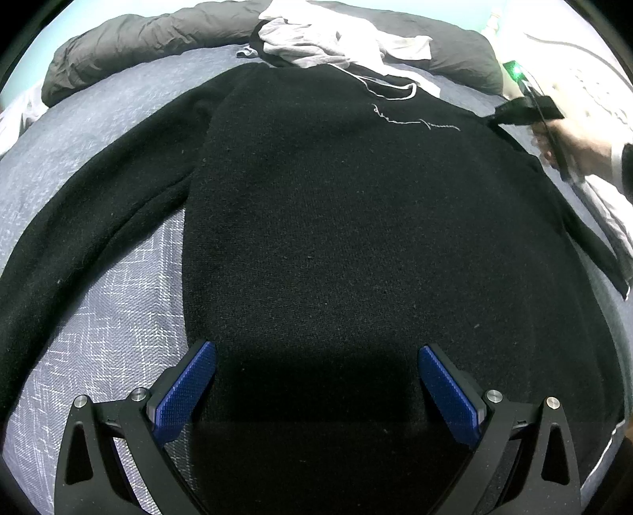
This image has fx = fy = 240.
point (167, 214) to the black sweater seen at (336, 221) dist: 100 mm
distance camera to the black sweater seen at (336, 221): 133 mm
distance from camera to point (436, 265): 128 mm
depth at point (501, 157): 239 mm
viewer distance to point (461, 379): 69 mm
point (315, 438) range from camera: 78 mm
point (271, 219) depth estimate: 128 mm
depth of point (167, 214): 124 mm
